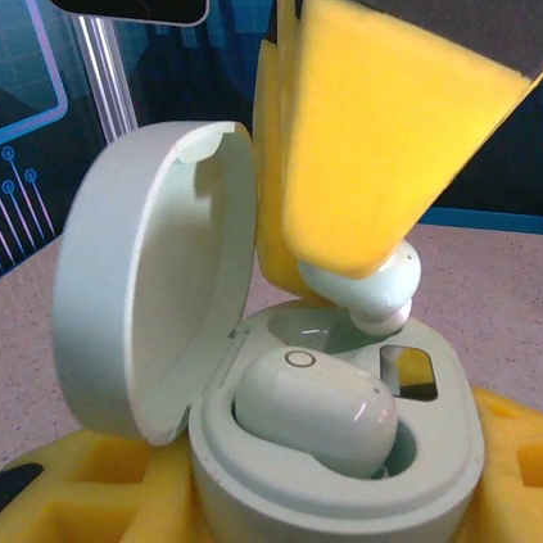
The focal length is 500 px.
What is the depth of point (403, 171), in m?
0.069
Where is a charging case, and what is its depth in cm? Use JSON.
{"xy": [173, 193], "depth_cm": 7.1}
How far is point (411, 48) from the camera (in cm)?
6.5
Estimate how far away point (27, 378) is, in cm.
45.9
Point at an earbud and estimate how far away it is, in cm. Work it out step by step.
Pixel: (306, 401)
Edge pixels: (244, 374), (395, 440)
Span in the image = sqrt((395 - 244)^2 + (440 - 374)^2) = 165 px
Actual span: about 2.0 cm
Depth = focal length * actual span / span in the image = 500 * 2.0 / 165 = 6.1 cm
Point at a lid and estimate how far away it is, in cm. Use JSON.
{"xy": [129, 238], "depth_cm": 4.7}
